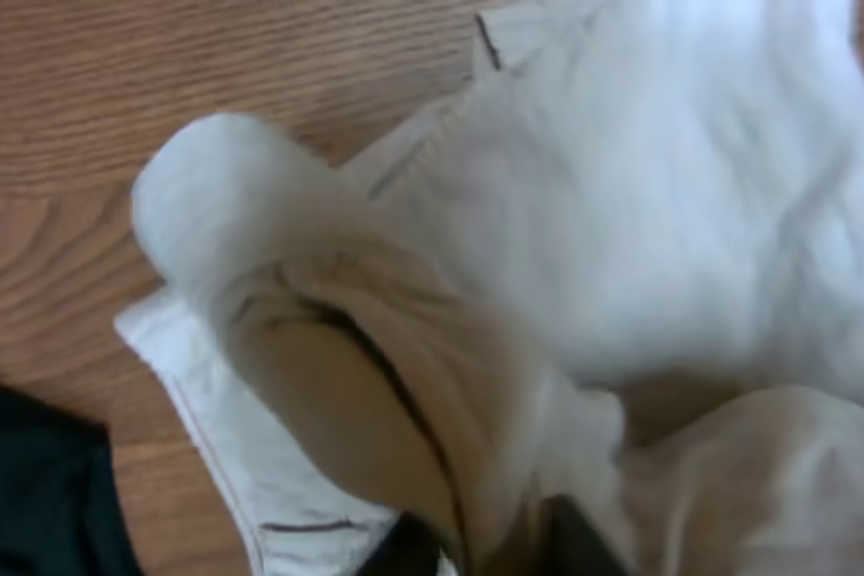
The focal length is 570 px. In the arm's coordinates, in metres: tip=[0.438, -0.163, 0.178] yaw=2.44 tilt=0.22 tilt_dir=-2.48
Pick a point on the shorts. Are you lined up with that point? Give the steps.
Shorts: at (688, 229)
Spot straight below the gripper: (479, 295)
Error right in the picture ≈ 0.090 m
Error up in the picture ≈ 0.035 m
Picture right, in the arm's axes = (cos(yaw), sin(yaw)) = (cos(2.44), sin(2.44)) = (-0.764, 0.645)
Picture up, in the arm's axes = (-sin(yaw), cos(yaw)) = (-0.645, -0.764)
Move = error right × picture right + error up × picture up = 0.090 × (-0.764, 0.645) + 0.035 × (-0.645, -0.764) = (-0.091, 0.031) m
New position = tip + move = (0.438, -0.163) + (-0.091, 0.031) = (0.347, -0.132) m
Distance to move = √((-0.091)² + 0.031²) = 0.096 m
Lined up (within 0.02 m)? 0.096 ≥ 0.02, so no
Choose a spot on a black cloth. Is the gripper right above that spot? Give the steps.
Black cloth: at (16, 507)
Spot straight below the gripper: (479, 295)
Error right in the picture ≈ -0.231 m
Error up in the picture ≈ -0.108 m
Picture right, in the arm's axes = (cos(yaw), sin(yaw)) = (cos(2.44), sin(2.44)) = (-0.764, 0.645)
Picture up, in the arm's axes = (-sin(yaw), cos(yaw)) = (-0.645, -0.764)
Move = error right × picture right + error up × picture up = -0.231 × (-0.764, 0.645) + (-0.108) × (-0.645, -0.764) = (0.246, -0.066) m
New position = tip + move = (0.438, -0.163) + (0.246, -0.066) = (0.684, -0.229) m
Distance to move = √(0.246² + (-0.066)²) = 0.255 m
Lined up (within 0.02 m)? 0.255 ≥ 0.02, so no
